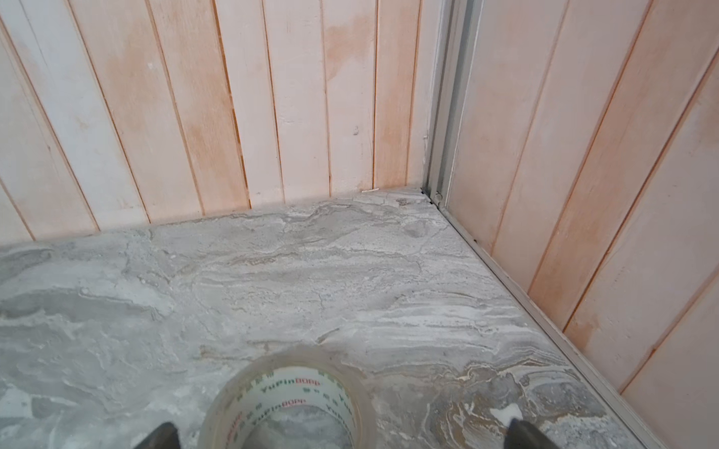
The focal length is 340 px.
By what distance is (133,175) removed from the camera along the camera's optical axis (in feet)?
1.346

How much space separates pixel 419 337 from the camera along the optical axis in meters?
0.302

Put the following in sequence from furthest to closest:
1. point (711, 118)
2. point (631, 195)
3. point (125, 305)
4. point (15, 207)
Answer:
point (15, 207), point (125, 305), point (631, 195), point (711, 118)

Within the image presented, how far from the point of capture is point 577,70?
28.7 cm

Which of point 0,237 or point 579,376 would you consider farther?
point 0,237

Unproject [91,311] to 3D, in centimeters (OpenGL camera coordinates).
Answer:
(-26.6, -8.1, -32.2)

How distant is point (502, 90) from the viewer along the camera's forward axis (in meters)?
0.369

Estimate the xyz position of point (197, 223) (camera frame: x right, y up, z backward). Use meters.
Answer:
(-0.221, 0.000, -0.455)

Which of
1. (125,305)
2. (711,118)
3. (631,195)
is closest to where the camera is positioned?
(711,118)

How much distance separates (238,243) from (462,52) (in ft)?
1.106

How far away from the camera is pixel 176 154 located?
16.22 inches

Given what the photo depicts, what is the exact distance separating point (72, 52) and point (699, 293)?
565mm

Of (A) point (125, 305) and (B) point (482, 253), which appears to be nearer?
(A) point (125, 305)

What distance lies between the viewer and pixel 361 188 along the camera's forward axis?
1.602 ft

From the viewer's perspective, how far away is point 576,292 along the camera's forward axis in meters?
0.307

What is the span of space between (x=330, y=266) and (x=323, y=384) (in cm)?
17.0

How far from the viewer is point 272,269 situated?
37.7 centimetres

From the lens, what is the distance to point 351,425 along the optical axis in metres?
0.209

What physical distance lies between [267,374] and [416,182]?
354mm

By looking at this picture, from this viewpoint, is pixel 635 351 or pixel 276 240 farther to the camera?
pixel 276 240

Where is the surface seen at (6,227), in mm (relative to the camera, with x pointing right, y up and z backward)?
(-432, -4, -398)

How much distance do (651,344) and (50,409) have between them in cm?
45.3

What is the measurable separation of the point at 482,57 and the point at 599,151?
0.571ft
